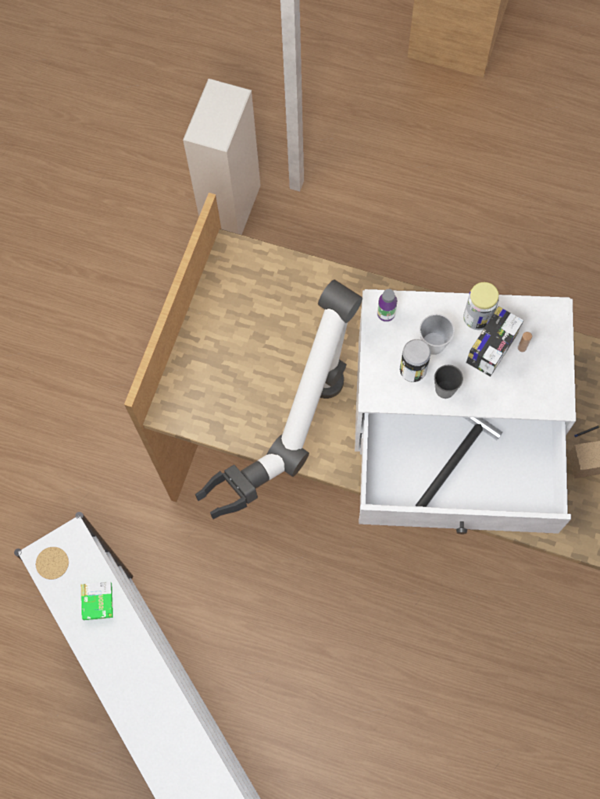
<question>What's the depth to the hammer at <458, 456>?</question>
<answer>286 cm</answer>
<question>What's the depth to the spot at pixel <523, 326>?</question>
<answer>283 cm</answer>
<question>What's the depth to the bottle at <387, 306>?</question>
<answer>276 cm</answer>
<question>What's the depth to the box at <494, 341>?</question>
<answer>273 cm</answer>
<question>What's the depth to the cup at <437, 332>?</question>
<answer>282 cm</answer>
